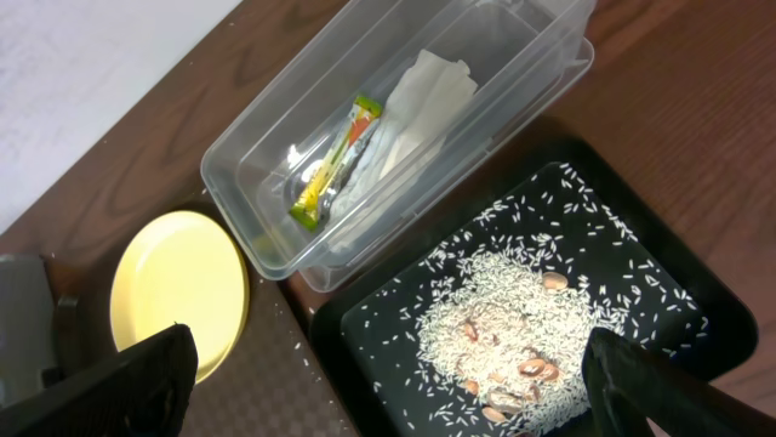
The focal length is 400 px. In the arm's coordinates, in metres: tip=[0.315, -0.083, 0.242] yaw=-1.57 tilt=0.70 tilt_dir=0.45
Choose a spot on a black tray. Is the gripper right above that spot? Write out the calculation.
Black tray: pixel (359, 362)
Going straight down, the gripper lands at: (490, 313)
Error right in the image ≈ -0.118 m
Error up in the image ≈ -0.045 m
Image right, in the arm's axes = (cos(yaw), sin(yaw)) = (cos(-1.57), sin(-1.57)) = (0.001, -1.000)
Image up, in the arm's axes = (-sin(yaw), cos(yaw)) = (1.000, 0.001)
Move = error right × image right + error up × image up = -0.118 × (0.001, -1.000) + (-0.045) × (1.000, 0.001) = (-0.045, 0.118) m
Goal = tip + move = (0.315, -0.083) + (-0.045, 0.118) = (0.270, 0.035) m
Length of the move = √((-0.045)² + 0.118²) = 0.126 m
Lined up (within 0.02 m)? 0.126 ≥ 0.02, so no
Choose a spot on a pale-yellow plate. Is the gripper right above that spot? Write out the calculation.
Pale-yellow plate: pixel (182, 278)
Going straight down, the gripper lands at: (490, 313)
Error right in the image ≈ -0.331 m
Error up in the image ≈ 0.031 m
Image right, in the arm's axes = (cos(yaw), sin(yaw)) = (cos(-1.57), sin(-1.57)) = (0.001, -1.000)
Image up, in the arm's axes = (-sin(yaw), cos(yaw)) = (1.000, 0.001)
Move = error right × image right + error up × image up = -0.331 × (0.001, -1.000) + 0.031 × (1.000, 0.001) = (0.031, 0.331) m
Goal = tip + move = (0.315, -0.083) + (0.031, 0.331) = (0.346, 0.248) m
Length of the move = √(0.031² + 0.331²) = 0.332 m
Lined up (within 0.02 m)? 0.332 ≥ 0.02, so no
